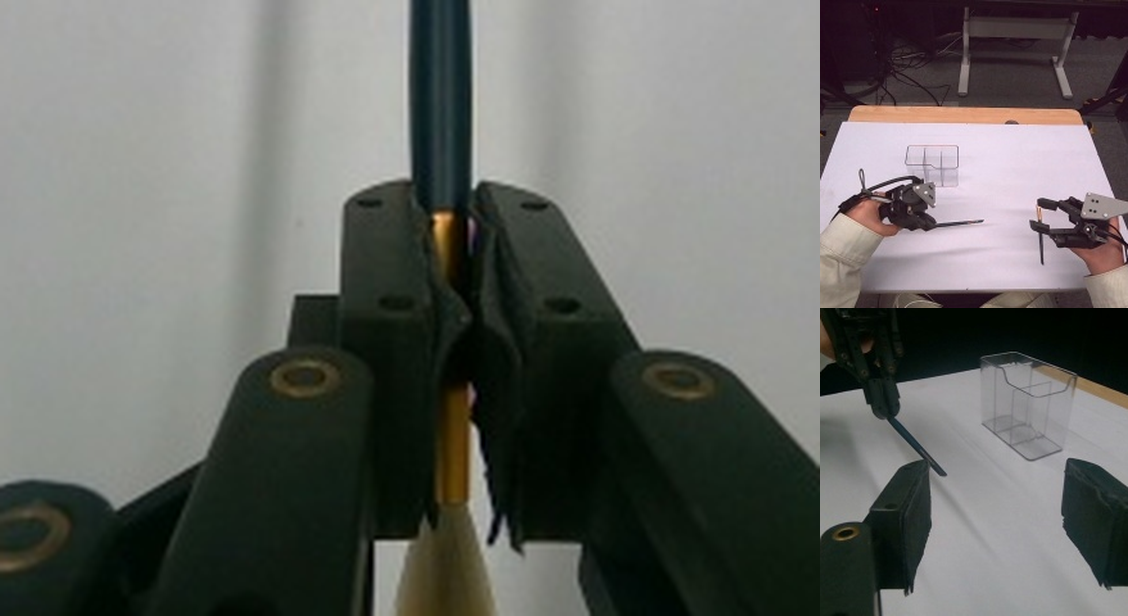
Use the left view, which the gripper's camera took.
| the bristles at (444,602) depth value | 9.7 centimeters |
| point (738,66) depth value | 19.5 centimeters |
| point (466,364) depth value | 9.2 centimeters |
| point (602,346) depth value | 7.9 centimeters |
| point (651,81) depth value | 19.2 centimeters |
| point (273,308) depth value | 18.0 centimeters |
